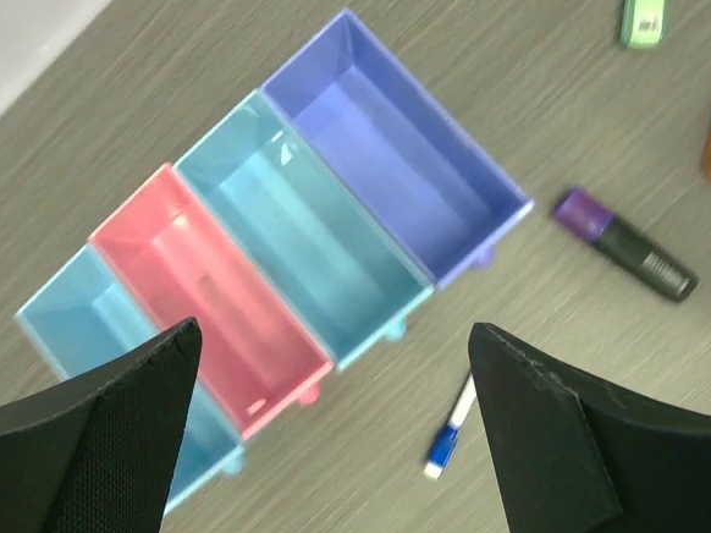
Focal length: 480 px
### depth of pixel x=485, y=45
Approx. 35.1 centimetres.

### Please give distance of pixel x=456, y=76 from pixel x=210, y=456.
Approx. 34.2 centimetres.

### Of pixel x=607, y=441 and pixel x=210, y=456, which is a longer way from the camera?
Pixel x=210, y=456.

### How far do you reckon pixel x=485, y=45 is from pixel x=508, y=363?
Approx. 30.6 centimetres.

### So how far away from us is pixel x=230, y=108 in this picture?
Approx. 37.3 centimetres.

